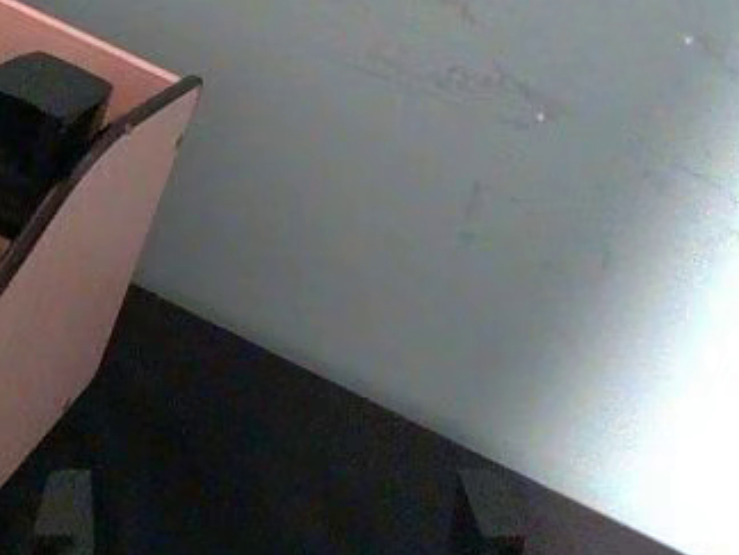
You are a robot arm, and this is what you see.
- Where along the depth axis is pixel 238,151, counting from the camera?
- 416 mm
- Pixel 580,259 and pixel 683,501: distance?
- 134 mm
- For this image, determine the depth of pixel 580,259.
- 416 mm
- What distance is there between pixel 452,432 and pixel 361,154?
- 150 mm
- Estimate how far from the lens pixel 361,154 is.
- 408 mm
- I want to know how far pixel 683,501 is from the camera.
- 460 mm
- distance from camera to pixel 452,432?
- 463 mm
